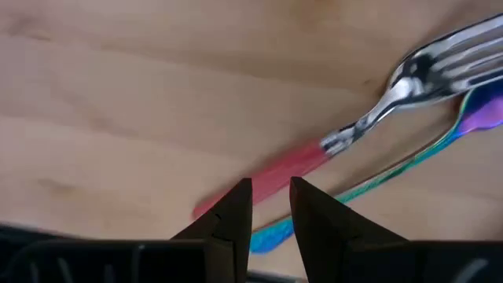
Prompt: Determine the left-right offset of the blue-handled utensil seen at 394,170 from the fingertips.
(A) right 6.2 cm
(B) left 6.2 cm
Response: A

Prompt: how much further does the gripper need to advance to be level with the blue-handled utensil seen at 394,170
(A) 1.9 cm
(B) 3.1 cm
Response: A

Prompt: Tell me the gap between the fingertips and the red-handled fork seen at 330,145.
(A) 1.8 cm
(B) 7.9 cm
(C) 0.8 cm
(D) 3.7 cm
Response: D

